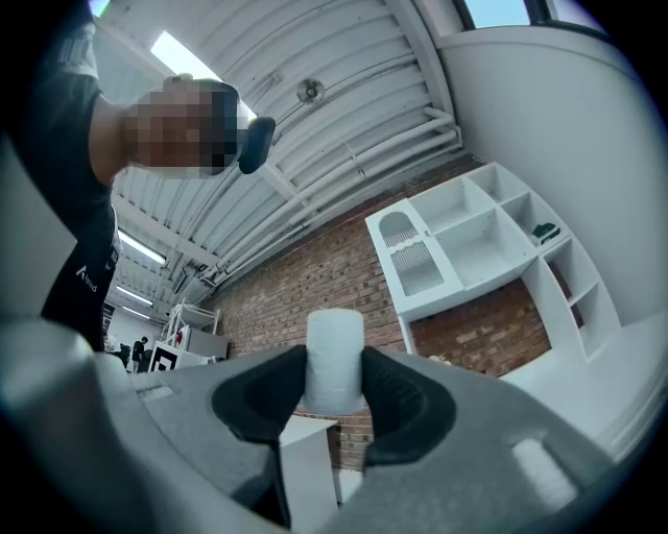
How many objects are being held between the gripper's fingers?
The gripper is holding one object.
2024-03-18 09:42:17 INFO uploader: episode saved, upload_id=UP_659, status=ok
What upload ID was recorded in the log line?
The upload ID recorded was UP_659.
What's the distance to the spot at pixel <314, 255> from the camera position? Report lengths in meters.
1.70 metres
Say the depth of the spot at pixel <328, 196>. Report lengths in meters.
1.53 metres
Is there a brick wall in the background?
Yes, there is.
What distance is the spot at pixel <259, 177> from the camera at? Report lengths in meters.
1.63 metres
Need depth of the small white cylinder at <334, 361> from the camera. Report lengths in meters.
0.10 metres
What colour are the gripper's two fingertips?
Black.
